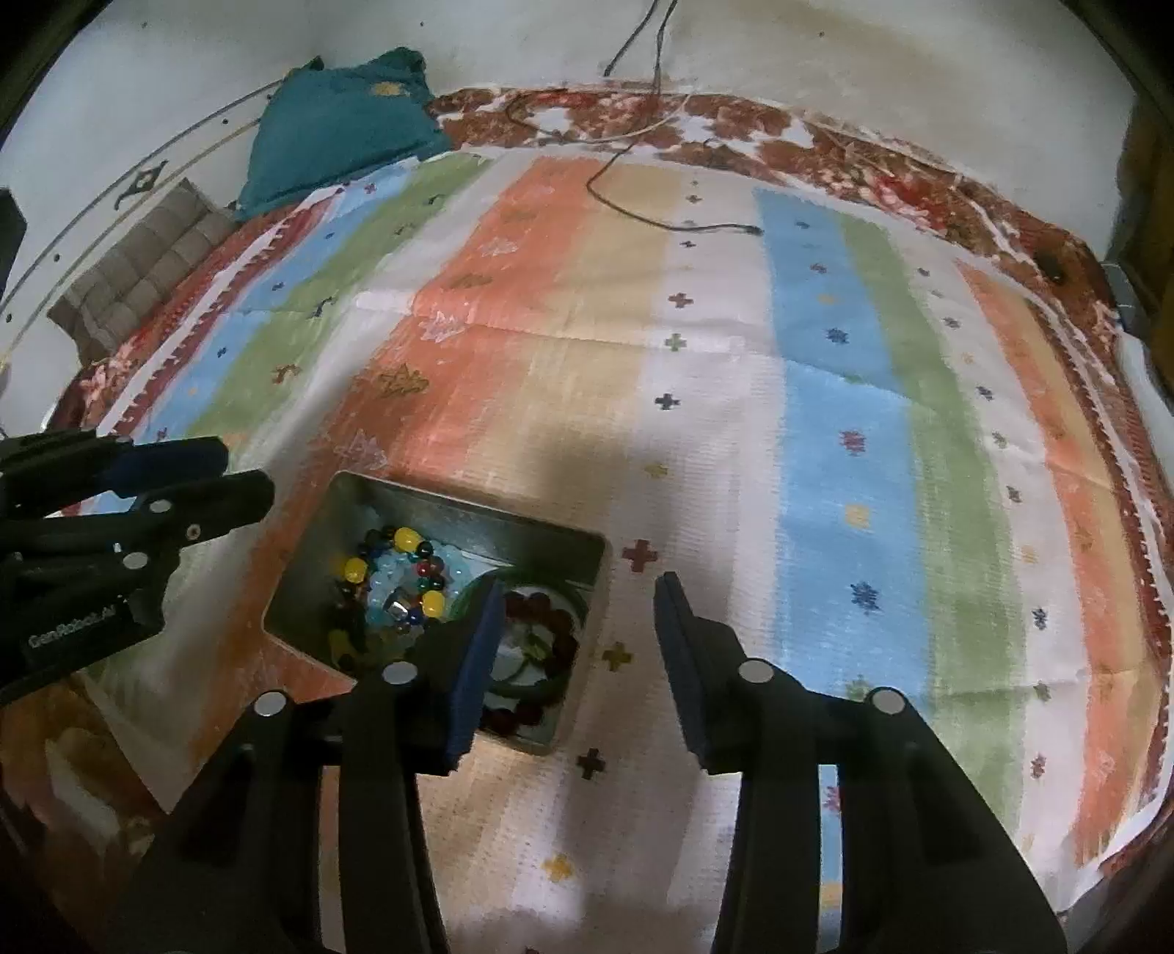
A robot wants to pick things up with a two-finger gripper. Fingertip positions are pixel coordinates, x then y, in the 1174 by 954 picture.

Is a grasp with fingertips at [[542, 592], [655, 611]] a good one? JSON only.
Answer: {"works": true}

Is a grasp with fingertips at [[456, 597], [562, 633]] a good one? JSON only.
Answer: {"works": false, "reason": "misses"}

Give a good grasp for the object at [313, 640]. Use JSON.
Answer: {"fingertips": [[456, 580], [493, 489]]}

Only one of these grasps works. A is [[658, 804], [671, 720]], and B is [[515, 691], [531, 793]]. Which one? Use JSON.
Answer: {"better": "B", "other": "misses"}

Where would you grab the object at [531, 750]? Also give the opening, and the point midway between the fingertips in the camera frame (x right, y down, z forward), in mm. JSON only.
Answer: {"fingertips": [[528, 709], [534, 776]], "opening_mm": 30, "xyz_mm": [-22, 107, 162]}

